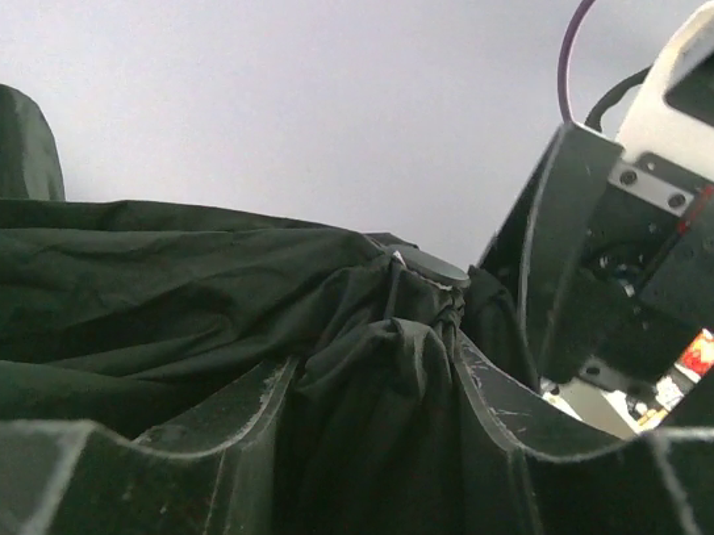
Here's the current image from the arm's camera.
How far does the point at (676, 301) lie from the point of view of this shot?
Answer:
19.6 cm
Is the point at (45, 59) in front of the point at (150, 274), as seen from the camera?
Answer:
No
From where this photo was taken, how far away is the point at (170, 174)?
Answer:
75.4 cm
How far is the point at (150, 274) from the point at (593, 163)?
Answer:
15.5 cm
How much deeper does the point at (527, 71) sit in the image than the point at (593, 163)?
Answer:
54.3 cm
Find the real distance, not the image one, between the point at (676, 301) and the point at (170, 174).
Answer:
70.0 cm
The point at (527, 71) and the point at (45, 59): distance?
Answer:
65.7 cm
